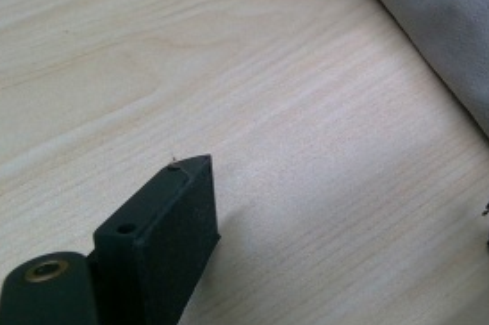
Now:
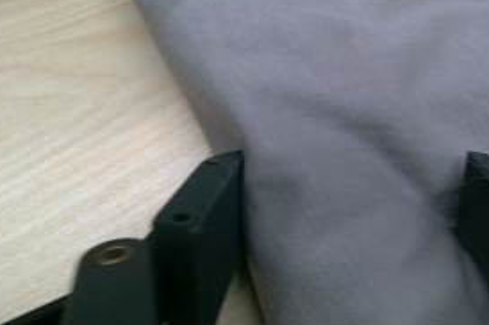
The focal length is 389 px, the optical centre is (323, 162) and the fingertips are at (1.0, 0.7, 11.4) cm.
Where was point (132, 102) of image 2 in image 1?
[341, 15]
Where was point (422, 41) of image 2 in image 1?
out of view
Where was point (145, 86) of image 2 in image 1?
[347, 3]
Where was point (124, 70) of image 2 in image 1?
out of view
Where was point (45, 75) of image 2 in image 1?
[262, 0]
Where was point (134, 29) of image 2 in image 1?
out of view
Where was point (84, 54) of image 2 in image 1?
out of view
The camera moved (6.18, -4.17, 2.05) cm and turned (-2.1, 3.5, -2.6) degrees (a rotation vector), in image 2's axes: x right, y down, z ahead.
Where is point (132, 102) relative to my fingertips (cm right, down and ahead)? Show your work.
Match in image 1: (341, 15)
Lens distortion: small
Without the rotation = (341, 15) rotated by (2.1, -3.5, 2.6) degrees = (324, -1)
Parallax in x = 324 - 132 = 192 px
Pixels from centre = 324 - 323 = 1 px
Depth = (focal length × move right - pixels from centre × move ahead) / parallax = (389 × 6.18 - 1 × 2.05) / 192 = (2404.02 - 2.05) / 192 = 2401.97 / 192 = 12.5 cm
Right of the camera = (x - centre x) × depth / focal length = (132 - 323) × 12.5 / 389 = -6.1 cm
Down from the camera = (y - centre y) × depth / focal length = (102 - 162) × 12.5 / 389 = -1.9 cm
From the fingertips = (right, down, depth) - fingertips = (-6.1, -1.9, 12.5) - (1.0, 0.7, 11.4) = (-7.1, -2.6, 1.1) cm
If I closed now, would that point be between the fingertips? no
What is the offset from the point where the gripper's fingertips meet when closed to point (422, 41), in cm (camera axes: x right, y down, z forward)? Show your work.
Match in image 1: out of view, so can't triangulate
Depth ≈ 11.3 cm
Right of the camera = (x - centre x) × depth / focal length = (422 - 323) × 11.3 / 389 = 2.9 cm
Down from the camera = (y - centre y) × depth / focal length = (41 - 162) × 11.3 / 389 = -3.5 cm
From the fingertips = (right, down, depth) - fingertips = (2.9, -3.5, 11.3) - (1.0, 0.7, 11.4) = (1.9, -4.2, -0.1) cm
If I closed now, would that point be between the fingertips? no
